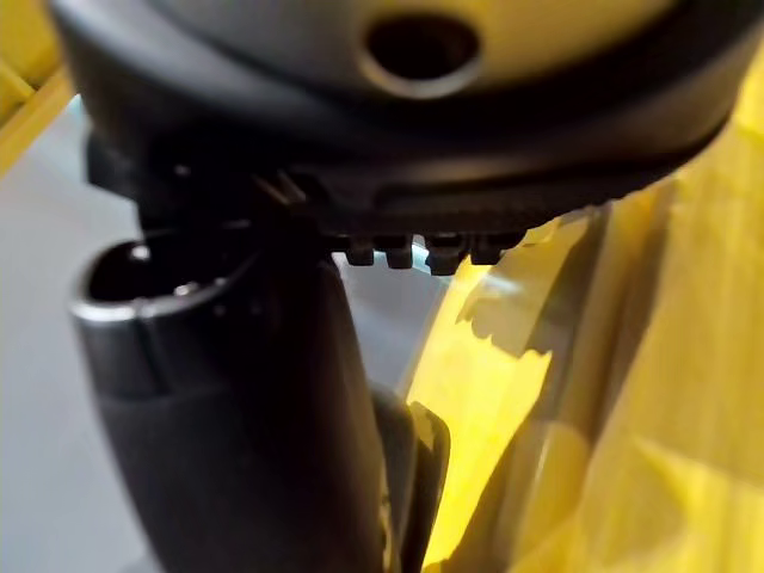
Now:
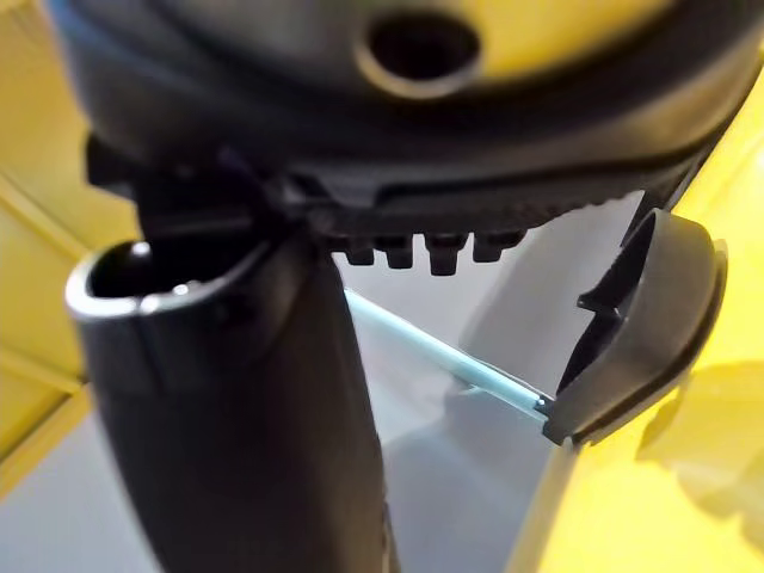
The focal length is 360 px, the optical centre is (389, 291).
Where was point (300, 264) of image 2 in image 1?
on the gripper
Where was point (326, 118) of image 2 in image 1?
moved
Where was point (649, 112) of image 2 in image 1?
moved
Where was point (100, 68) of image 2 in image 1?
on the gripper
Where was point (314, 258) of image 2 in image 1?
on the gripper
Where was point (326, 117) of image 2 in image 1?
moved
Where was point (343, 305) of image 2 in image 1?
on the gripper
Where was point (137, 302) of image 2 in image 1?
on the gripper
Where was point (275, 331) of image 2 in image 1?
on the gripper
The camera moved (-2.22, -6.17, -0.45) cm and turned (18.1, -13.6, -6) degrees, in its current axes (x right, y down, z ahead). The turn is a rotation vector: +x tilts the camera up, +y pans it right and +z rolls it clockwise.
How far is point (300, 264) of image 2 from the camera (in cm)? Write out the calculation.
Same point in image 1: it moves with the camera, so can't triangulate
Depth ≈ 5.9 cm
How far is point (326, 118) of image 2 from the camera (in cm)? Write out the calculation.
Same point in image 1: it moved, so can't triangulate
Depth ≈ 5.8 cm
